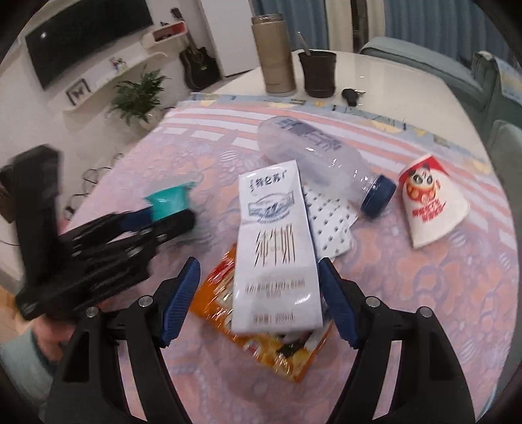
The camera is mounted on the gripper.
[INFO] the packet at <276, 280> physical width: 2 inches
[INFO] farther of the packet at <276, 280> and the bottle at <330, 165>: The bottle
